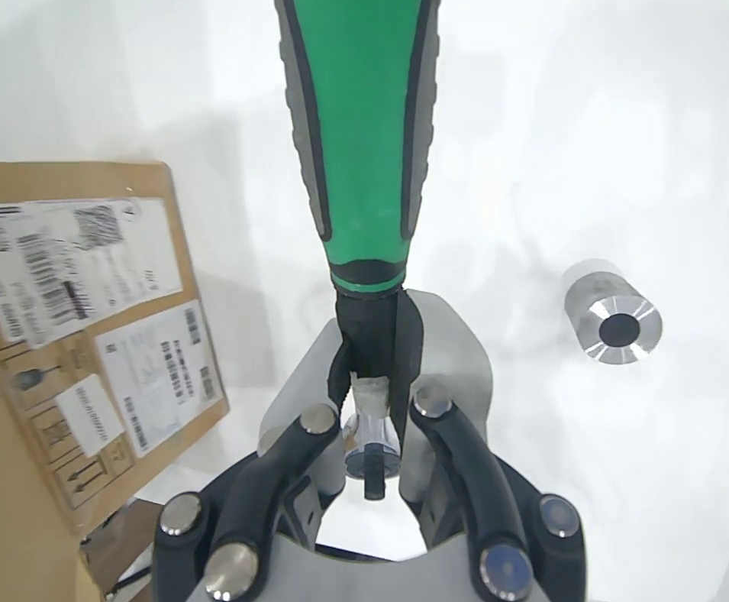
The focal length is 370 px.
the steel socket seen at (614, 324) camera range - 17.9cm
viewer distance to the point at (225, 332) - 34.1cm
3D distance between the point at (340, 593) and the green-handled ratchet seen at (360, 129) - 7.8cm
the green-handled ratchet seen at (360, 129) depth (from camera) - 6.9cm
